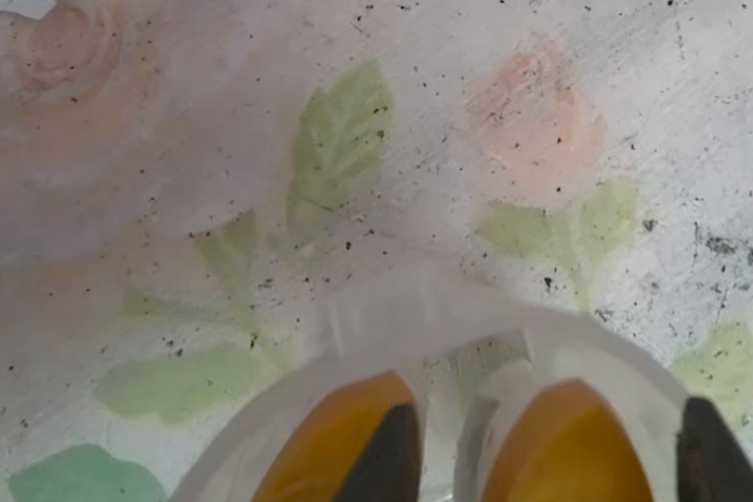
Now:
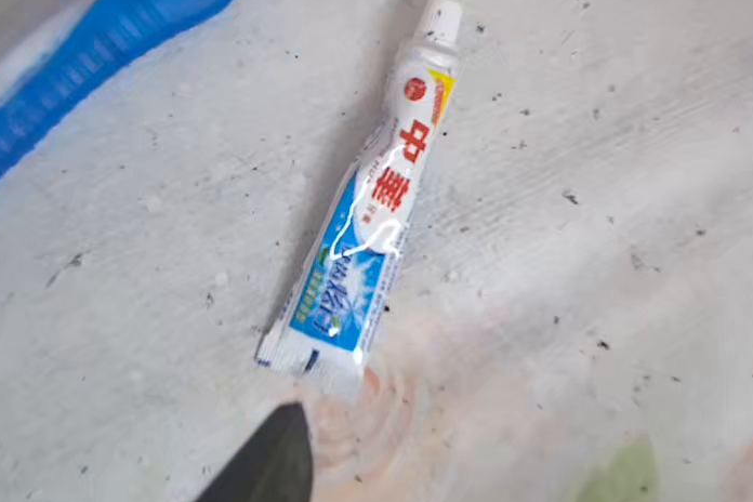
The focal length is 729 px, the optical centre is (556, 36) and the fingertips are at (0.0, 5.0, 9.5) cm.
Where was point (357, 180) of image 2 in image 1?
out of view
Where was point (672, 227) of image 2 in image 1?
out of view
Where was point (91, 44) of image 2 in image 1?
out of view
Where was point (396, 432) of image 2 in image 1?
[107, 60]
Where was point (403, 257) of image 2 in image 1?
out of view
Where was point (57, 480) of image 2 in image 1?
out of view
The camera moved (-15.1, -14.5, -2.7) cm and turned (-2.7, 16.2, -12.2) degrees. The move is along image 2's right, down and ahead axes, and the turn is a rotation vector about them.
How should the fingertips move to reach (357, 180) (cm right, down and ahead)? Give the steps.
Same point in image 1: out of view, so can't triangulate
Depth ≈ 19.8 cm
Right of the camera ≈ -5.4 cm
Down from the camera ≈ 3.7 cm
From the fingertips = (right, down, depth) - fingertips = (-5.4, 3.7, 19.8) - (0.0, 5.0, 9.5) = (-5.4, -1.3, 10.3) cm
Between the fingers? no
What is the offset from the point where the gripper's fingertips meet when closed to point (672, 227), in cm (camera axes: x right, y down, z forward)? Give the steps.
Same point in image 1: out of view, so can't triangulate
Depth ≈ 25.0 cm
Right of the camera ≈ 4.0 cm
Down from the camera ≈ 6.2 cm
From the fingertips = (right, down, depth) - fingertips = (4.0, 6.2, 25.0) - (0.0, 5.0, 9.5) = (4.0, 1.2, 15.5) cm
Between the fingers? no
